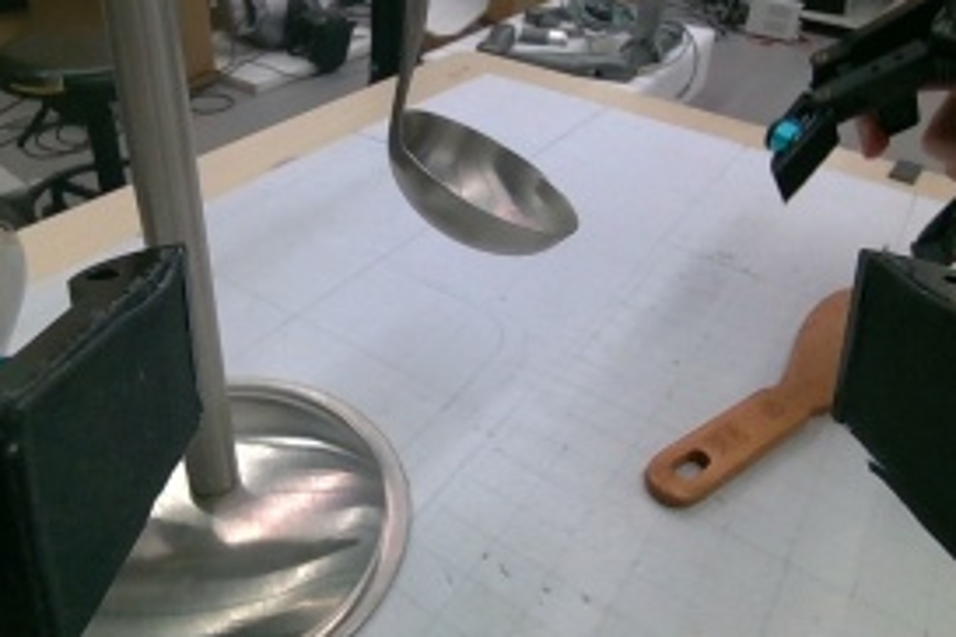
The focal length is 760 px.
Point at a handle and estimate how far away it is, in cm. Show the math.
Pixel: (723, 446)
Endpoints: (716, 418), (747, 465)
Size in pixels = sqrt((747 - 716)**2 + (465 - 418)**2) = 56 px
True size ~ 2.4 cm
Distance from the camera = focal length * true size / size in pixels = 760 * 2.4 / 56 = 32.6 cm
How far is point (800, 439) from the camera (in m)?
0.344
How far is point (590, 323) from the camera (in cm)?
40.9
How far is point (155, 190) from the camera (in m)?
0.211
